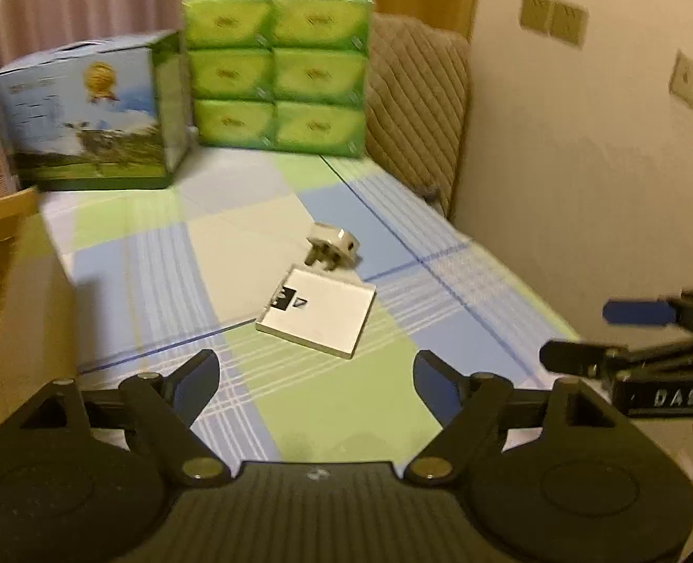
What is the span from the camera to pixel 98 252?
0.376 meters

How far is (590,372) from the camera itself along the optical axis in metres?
0.159

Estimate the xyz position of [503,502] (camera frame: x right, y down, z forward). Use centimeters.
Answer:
(2.6, 3.5, 5.1)

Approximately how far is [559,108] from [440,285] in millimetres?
610

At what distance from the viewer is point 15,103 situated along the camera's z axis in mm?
343

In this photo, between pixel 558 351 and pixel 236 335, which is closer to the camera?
pixel 558 351

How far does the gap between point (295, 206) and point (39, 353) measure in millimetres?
341

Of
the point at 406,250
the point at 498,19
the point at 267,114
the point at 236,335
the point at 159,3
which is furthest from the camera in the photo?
the point at 159,3

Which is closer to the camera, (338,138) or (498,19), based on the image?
(338,138)

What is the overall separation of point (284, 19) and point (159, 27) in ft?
3.432

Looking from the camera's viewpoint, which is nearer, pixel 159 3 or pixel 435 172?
pixel 435 172

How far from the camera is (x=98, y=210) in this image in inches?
16.93

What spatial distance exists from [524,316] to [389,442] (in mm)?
202

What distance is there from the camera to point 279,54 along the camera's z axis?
1.514 feet

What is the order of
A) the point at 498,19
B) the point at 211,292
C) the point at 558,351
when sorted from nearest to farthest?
the point at 558,351, the point at 211,292, the point at 498,19

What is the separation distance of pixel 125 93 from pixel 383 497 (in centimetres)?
48.7

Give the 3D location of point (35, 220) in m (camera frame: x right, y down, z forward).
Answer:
(-0.248, -0.046, 0.238)

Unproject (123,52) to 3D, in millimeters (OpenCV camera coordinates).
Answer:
(-251, -260, 335)

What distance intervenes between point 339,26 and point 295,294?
0.351 metres

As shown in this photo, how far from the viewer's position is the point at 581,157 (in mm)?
704

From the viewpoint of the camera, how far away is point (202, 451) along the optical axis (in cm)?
6.5

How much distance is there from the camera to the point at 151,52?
0.345 metres

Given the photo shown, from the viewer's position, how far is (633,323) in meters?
0.213
